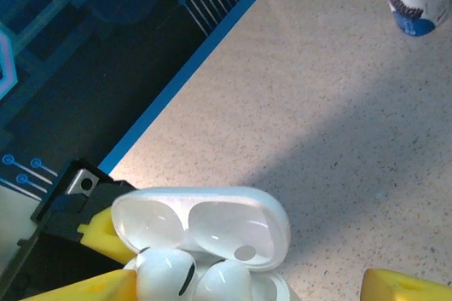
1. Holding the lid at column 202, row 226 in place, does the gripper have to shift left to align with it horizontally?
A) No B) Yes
B)
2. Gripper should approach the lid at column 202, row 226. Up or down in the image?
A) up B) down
A)
